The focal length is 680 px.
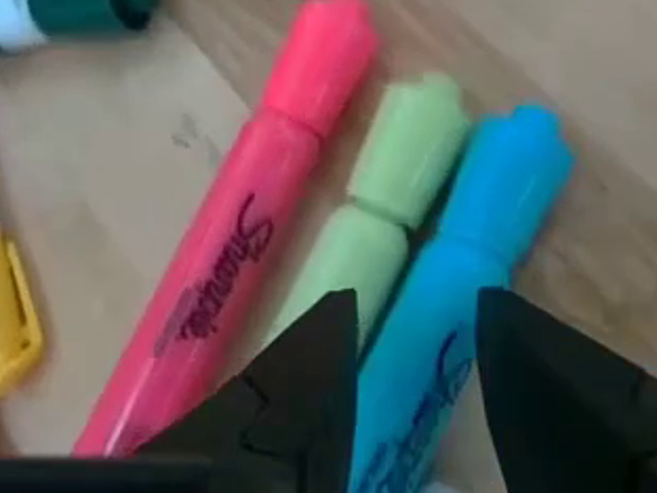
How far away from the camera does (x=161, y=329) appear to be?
5.27 inches

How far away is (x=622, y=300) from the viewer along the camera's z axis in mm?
121

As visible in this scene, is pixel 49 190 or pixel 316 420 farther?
pixel 49 190

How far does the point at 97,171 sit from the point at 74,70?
28 millimetres

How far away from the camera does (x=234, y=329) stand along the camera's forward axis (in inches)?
5.43

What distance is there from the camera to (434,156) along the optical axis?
0.410 feet

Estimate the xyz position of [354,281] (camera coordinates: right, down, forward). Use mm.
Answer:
(5, 6, 123)

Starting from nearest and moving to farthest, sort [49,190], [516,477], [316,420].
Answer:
[316,420], [516,477], [49,190]

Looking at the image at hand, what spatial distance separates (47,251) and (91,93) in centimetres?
3.9

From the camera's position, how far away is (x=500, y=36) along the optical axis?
0.136 meters

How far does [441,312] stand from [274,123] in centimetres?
5.0

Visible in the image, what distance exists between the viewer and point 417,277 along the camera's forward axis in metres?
0.120

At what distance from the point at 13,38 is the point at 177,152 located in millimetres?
52

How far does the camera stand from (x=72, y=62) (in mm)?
168

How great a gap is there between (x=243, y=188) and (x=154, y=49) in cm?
5.1

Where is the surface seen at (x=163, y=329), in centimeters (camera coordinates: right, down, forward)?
(-3.2, 1.6, 13.4)

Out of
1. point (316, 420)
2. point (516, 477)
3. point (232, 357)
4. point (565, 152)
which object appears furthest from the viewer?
point (232, 357)

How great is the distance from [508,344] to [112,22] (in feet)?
0.387

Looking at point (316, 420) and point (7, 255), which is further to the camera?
point (7, 255)

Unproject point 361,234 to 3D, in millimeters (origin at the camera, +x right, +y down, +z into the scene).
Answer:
(6, -2, 124)

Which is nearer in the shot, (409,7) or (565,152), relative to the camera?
(565,152)

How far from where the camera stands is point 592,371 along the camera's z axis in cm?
7.5

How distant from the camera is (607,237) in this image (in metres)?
0.123
